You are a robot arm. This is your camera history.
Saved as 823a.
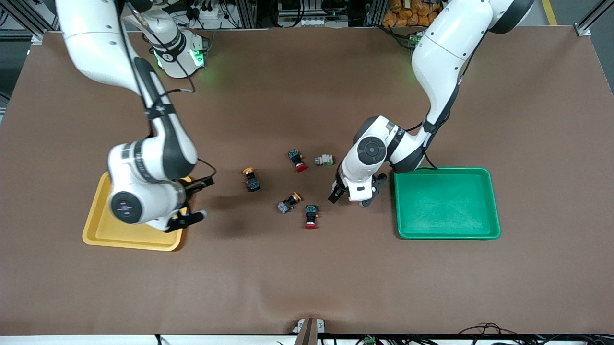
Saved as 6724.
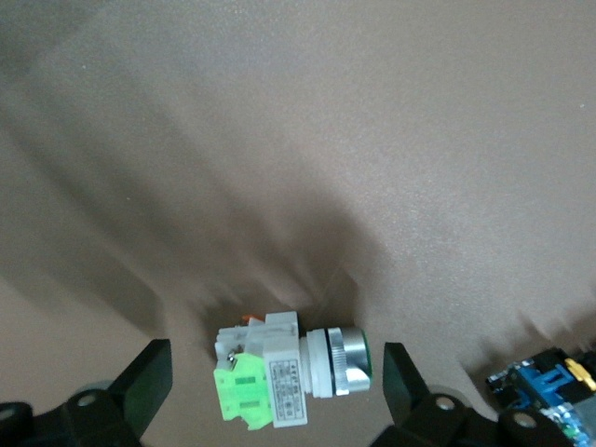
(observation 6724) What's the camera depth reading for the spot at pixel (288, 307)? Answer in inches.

Around 6.4 in.

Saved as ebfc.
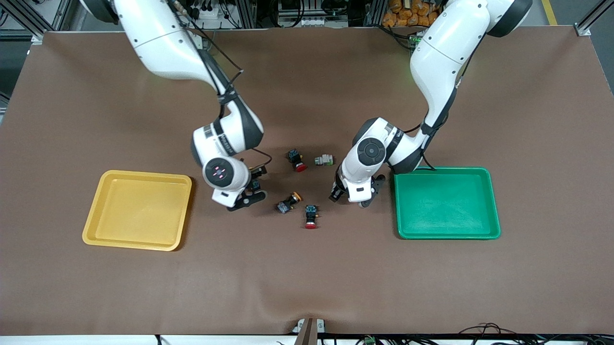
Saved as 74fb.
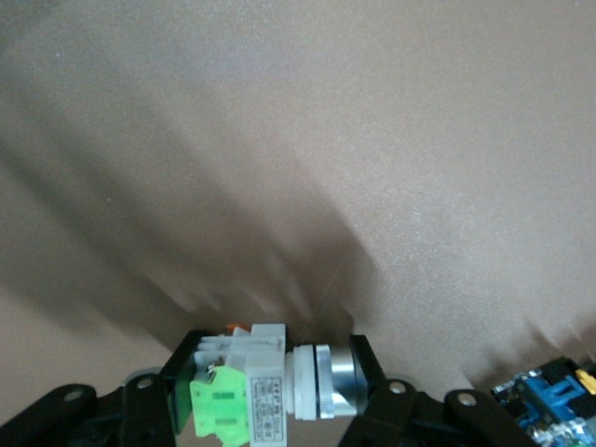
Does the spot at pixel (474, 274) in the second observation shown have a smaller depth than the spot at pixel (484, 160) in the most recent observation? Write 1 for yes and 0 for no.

0

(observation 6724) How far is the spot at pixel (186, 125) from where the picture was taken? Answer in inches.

Around 5.4 in.

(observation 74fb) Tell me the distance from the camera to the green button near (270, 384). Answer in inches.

Around 4.8 in.

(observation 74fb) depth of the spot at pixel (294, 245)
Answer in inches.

Around 5.6 in.

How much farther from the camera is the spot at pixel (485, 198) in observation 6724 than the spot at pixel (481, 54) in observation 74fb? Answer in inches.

1.1 in.

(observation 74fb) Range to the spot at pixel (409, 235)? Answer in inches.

Around 5.6 in.

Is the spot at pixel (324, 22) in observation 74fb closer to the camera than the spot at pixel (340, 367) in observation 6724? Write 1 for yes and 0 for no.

1

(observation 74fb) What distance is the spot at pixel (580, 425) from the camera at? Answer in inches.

Around 5.5 in.

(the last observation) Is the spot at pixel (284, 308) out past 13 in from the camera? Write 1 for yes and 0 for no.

0

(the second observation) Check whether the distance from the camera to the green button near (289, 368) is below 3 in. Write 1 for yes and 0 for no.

0

